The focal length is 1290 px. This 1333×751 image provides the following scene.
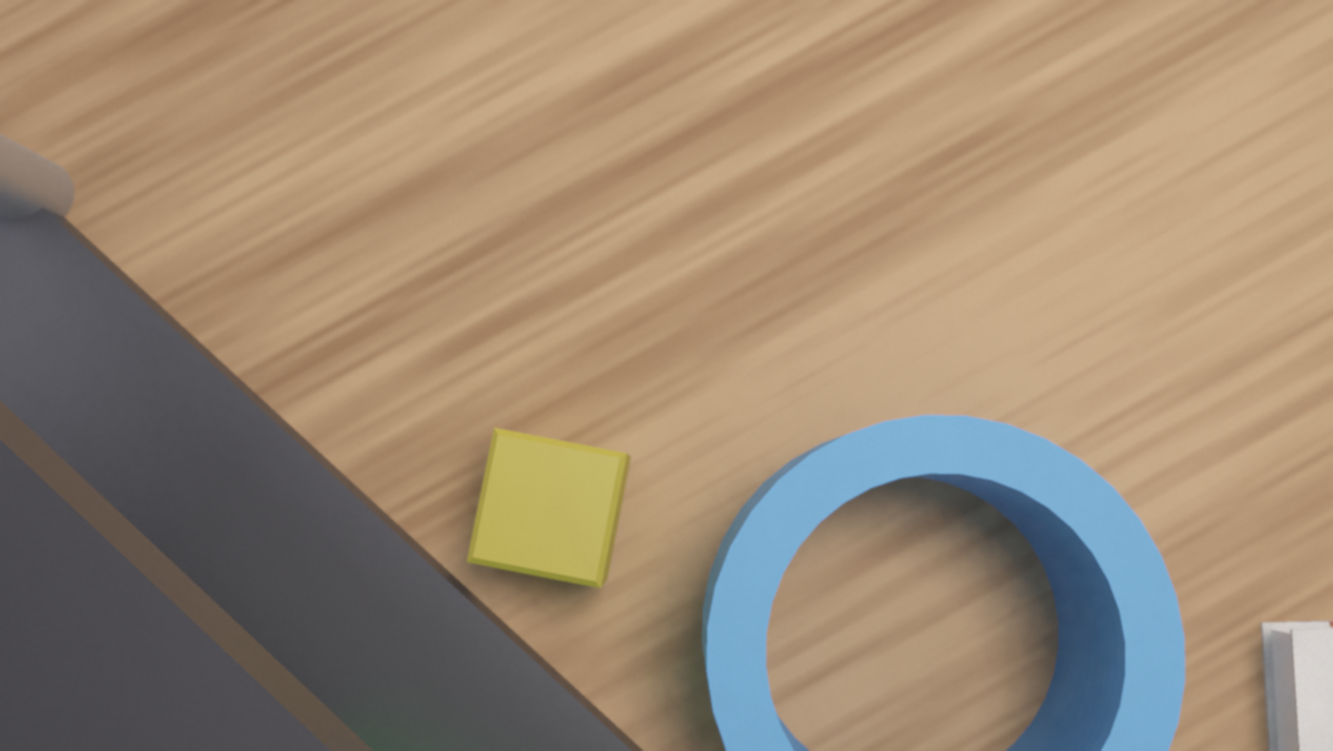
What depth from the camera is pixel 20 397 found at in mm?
315

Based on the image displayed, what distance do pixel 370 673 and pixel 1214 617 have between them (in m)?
0.207

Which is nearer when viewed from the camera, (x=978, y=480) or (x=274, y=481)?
(x=978, y=480)

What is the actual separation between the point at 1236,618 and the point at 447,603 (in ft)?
0.637

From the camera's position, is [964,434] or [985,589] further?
[985,589]

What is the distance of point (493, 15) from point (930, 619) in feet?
0.624

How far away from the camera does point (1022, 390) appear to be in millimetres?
325

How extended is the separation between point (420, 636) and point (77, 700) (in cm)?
15.1

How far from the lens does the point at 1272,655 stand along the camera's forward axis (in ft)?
1.041

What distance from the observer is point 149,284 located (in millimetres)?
329

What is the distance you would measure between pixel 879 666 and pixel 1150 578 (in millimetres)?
74

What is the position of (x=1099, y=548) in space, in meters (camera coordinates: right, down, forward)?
(0.092, 0.037, 0.273)

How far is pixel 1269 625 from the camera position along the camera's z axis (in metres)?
0.318

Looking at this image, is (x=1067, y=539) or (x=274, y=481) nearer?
(x=1067, y=539)

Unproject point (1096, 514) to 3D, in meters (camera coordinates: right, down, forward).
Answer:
(0.092, 0.030, 0.274)

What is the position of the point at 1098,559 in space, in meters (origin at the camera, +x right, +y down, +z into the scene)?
(0.092, 0.039, 0.273)

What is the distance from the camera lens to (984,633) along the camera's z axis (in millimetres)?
319

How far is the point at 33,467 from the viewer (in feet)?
0.538

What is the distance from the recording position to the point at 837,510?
322 millimetres

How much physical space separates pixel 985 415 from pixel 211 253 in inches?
7.92

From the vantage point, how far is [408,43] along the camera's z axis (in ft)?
1.096
